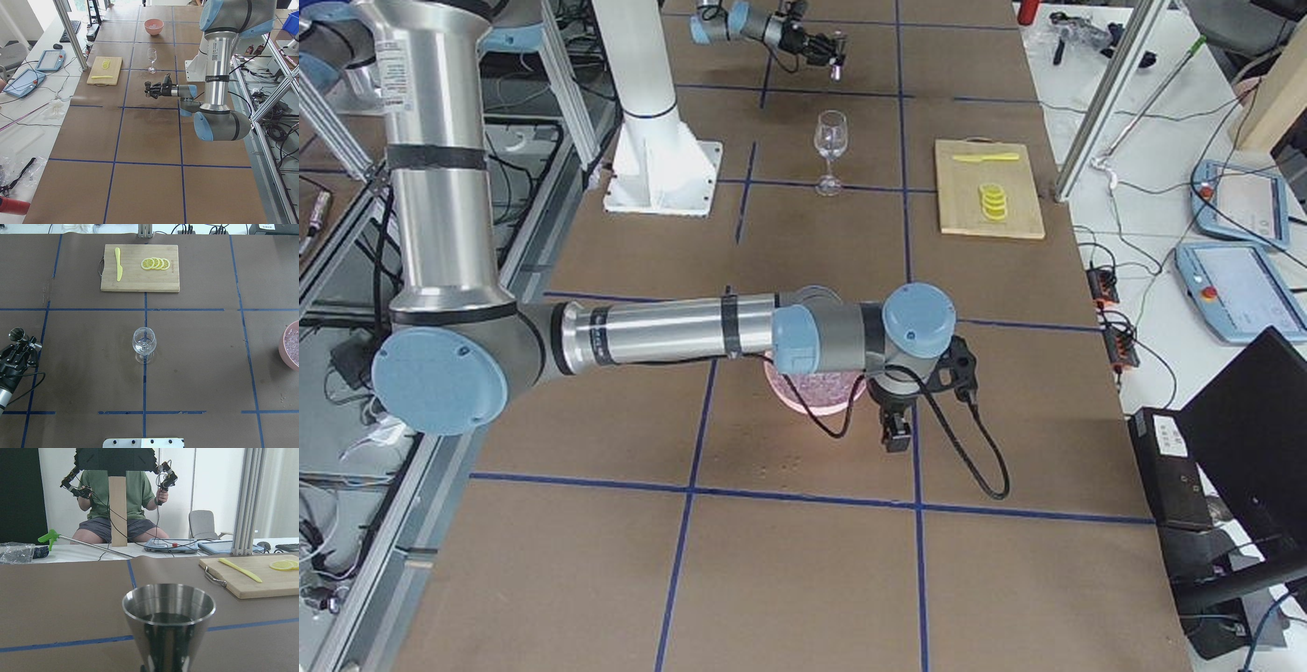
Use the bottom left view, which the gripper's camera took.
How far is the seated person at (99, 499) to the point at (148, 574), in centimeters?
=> 119.8 centimeters.
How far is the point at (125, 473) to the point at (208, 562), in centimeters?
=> 79.6 centimeters.
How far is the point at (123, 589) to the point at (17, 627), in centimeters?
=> 21.8 centimeters.
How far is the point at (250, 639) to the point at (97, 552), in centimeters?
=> 96.5 centimeters.
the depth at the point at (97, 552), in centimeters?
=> 117.5 centimeters.
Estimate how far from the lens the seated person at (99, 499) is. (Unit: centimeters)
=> 161.7 centimeters.
